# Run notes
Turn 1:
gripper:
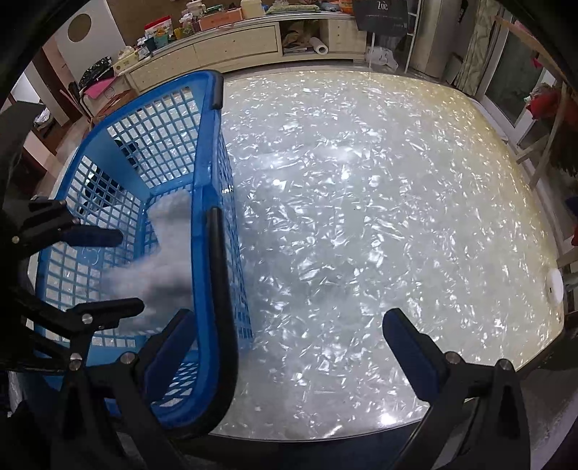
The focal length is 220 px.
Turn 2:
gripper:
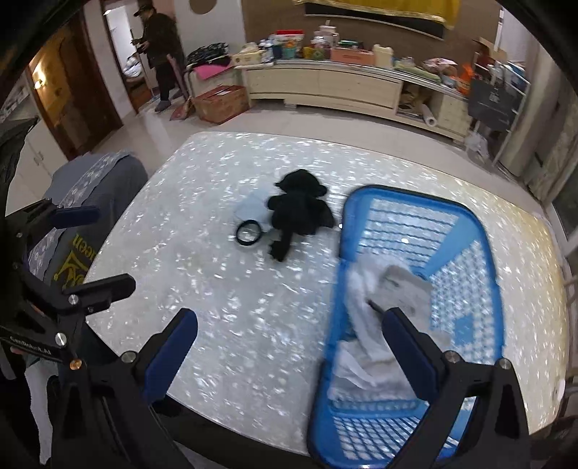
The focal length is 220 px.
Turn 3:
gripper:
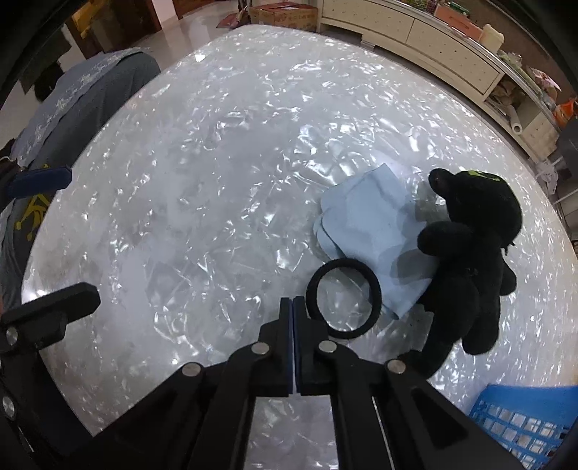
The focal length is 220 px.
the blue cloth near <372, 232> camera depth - 5.1 in.
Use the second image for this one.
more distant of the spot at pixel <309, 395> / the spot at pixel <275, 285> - The spot at pixel <275, 285>.
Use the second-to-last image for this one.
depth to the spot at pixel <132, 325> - 11.6 in.
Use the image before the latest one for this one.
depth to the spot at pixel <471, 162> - 44.0 in.
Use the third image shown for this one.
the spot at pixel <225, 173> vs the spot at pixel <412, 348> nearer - The spot at pixel <412, 348>.
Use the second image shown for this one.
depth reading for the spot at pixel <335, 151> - 18.7 in.
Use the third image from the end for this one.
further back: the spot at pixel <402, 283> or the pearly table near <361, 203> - The pearly table near <361, 203>.
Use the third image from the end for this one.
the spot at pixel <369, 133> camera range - 11.1 in.
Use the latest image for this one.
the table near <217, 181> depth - 5.6 in.
